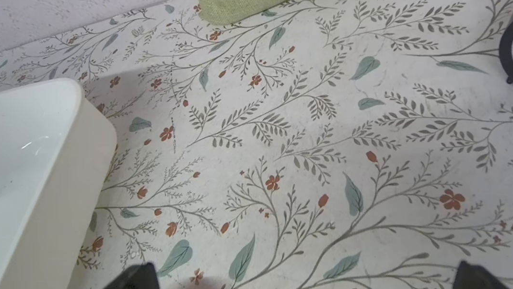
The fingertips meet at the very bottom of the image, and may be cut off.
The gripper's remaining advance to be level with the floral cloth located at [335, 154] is 16.3 centimetres.
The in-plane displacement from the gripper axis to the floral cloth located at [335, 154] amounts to 2.5 centimetres to the right and 7.1 centimetres down.
